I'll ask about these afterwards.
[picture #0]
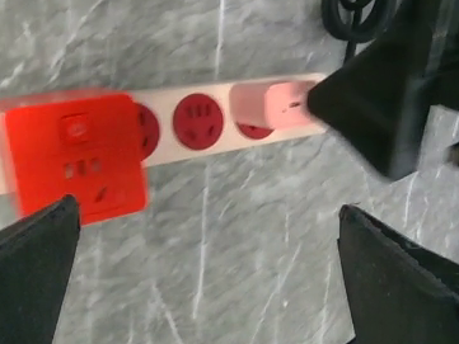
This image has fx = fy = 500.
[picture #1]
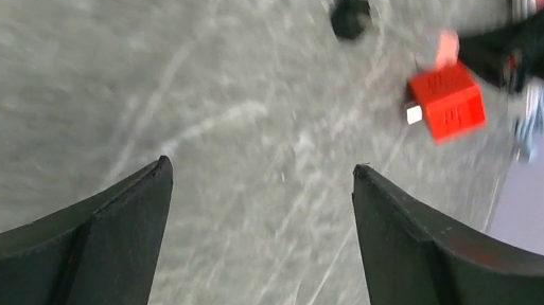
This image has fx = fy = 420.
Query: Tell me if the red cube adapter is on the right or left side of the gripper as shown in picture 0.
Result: Left.
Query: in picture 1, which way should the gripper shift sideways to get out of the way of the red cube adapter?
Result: Left.
